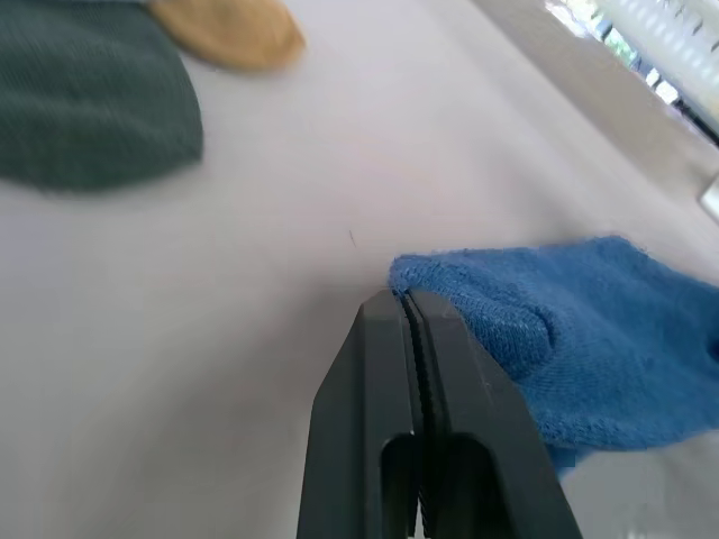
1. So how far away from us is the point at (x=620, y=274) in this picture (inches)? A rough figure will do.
7
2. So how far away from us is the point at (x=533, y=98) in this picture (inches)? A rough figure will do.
12
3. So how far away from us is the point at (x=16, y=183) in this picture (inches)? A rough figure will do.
4
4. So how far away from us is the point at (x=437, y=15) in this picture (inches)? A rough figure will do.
12
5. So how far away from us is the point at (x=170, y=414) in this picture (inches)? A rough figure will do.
3
